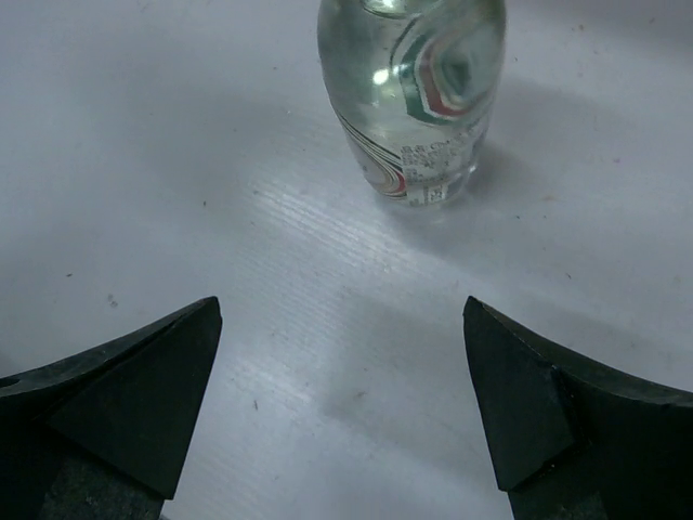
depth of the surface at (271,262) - 9.9 inches
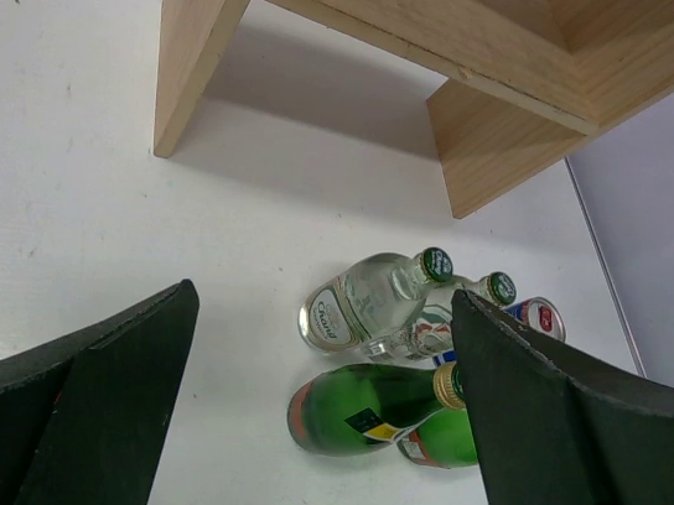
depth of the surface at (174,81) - 15.8 inches
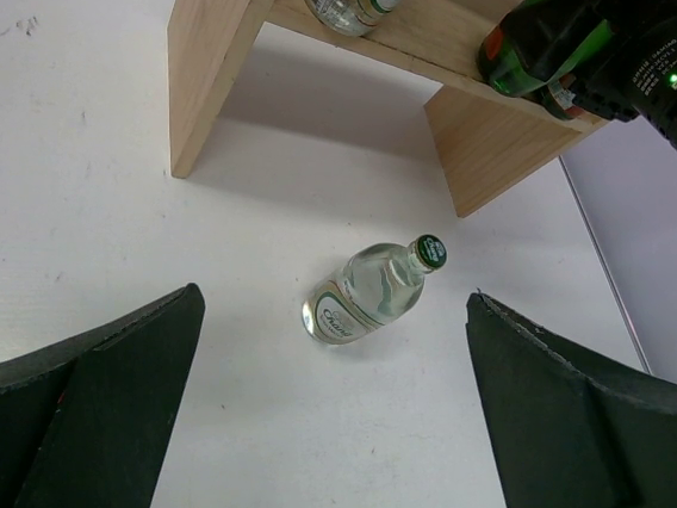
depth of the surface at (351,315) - 15.5 inches
